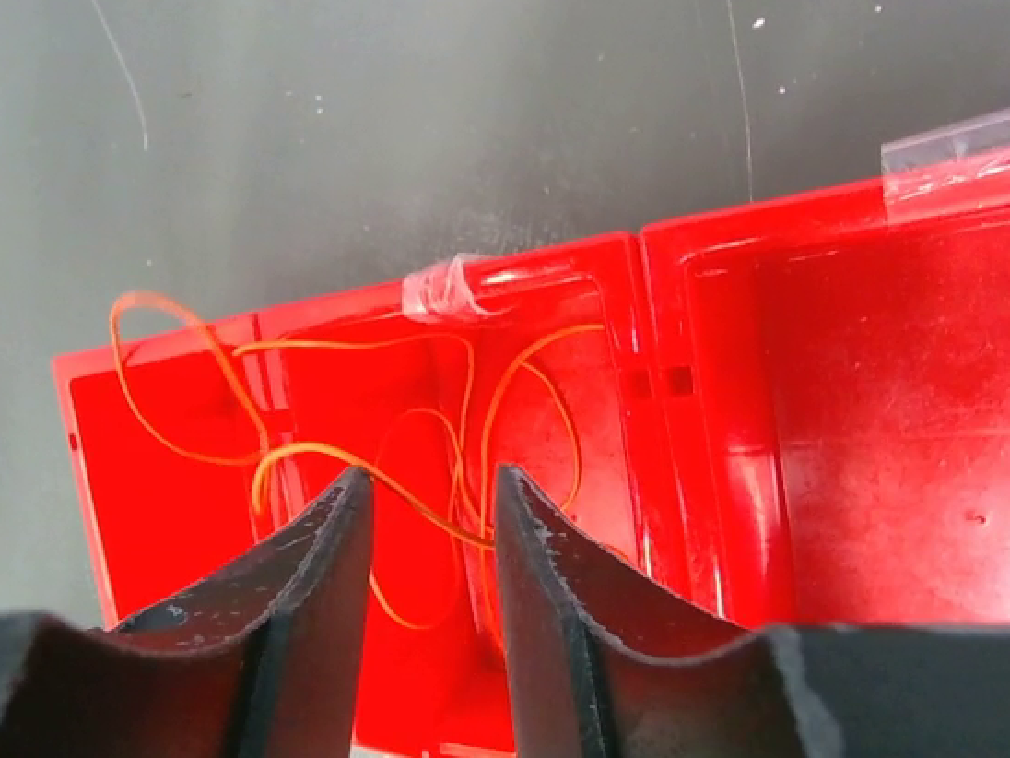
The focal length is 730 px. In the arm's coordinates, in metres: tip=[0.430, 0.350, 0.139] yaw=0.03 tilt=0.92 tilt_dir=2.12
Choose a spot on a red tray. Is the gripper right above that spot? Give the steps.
Red tray: pixel (802, 397)
Going straight down, the gripper lands at: (620, 413)
Offset right in the image ≈ 0.056 m
Offset up in the image ≈ 0.010 m
Image right, in the arm's axes = (cos(yaw), sin(yaw)) = (cos(0.03), sin(0.03)) = (1.000, 0.030)
Image up, in the arm's axes = (-sin(yaw), cos(yaw)) = (-0.030, 1.000)
Move = offset right × image right + offset up × image up = 0.056 × (1.000, 0.030) + 0.010 × (-0.030, 1.000) = (0.056, 0.012) m
New position = tip + move = (0.430, 0.350) + (0.056, 0.012) = (0.486, 0.362) m
Length of the move = √(0.056² + 0.012²) = 0.057 m
Lined up (within 0.02 m)? 0.057 ≥ 0.02, so no
